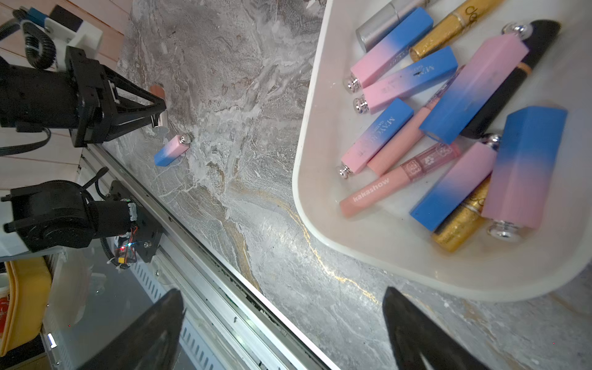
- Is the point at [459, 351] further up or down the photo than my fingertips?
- down
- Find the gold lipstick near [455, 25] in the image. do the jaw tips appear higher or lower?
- lower
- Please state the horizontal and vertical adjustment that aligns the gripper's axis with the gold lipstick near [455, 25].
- 0.137 m to the right, 0.120 m up
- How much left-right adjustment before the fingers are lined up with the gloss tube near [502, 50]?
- 0.148 m to the right
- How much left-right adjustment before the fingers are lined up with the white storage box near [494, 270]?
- 0.131 m to the right
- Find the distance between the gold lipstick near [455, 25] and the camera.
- 0.169 m
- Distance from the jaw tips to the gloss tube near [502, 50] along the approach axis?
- 0.103 m
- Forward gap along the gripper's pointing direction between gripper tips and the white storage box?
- 0.032 m
